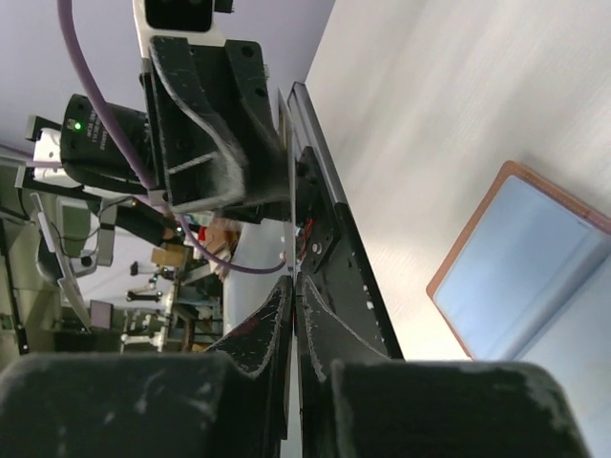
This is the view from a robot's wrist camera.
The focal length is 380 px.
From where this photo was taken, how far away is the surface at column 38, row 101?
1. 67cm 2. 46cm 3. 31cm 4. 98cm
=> 1. 67cm
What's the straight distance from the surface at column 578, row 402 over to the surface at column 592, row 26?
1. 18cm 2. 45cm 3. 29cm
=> 1. 18cm
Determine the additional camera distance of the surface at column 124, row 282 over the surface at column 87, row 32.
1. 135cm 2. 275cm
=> 2. 275cm
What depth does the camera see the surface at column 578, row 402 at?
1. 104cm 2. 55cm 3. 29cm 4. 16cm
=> 4. 16cm
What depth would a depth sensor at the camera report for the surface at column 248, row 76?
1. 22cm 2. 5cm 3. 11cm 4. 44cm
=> 1. 22cm
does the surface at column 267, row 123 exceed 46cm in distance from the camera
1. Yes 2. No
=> 2. No
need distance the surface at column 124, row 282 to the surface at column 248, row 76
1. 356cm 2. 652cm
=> 1. 356cm
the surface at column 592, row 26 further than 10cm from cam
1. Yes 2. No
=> 1. Yes
